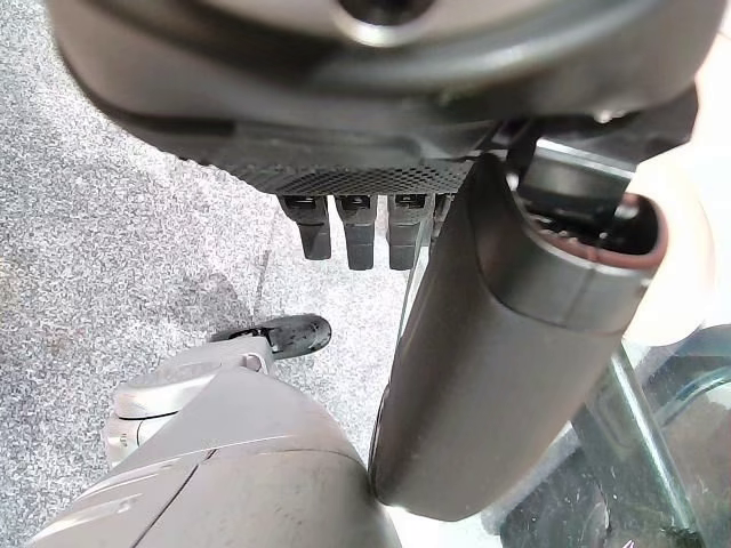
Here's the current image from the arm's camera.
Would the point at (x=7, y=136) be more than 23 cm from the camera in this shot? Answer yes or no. Yes
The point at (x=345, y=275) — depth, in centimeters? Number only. 60.4
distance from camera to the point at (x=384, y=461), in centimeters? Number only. 8.7
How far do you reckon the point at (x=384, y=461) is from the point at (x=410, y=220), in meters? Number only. 0.095
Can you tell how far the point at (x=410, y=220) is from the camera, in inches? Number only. 5.8
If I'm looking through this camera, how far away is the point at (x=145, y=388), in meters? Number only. 0.224
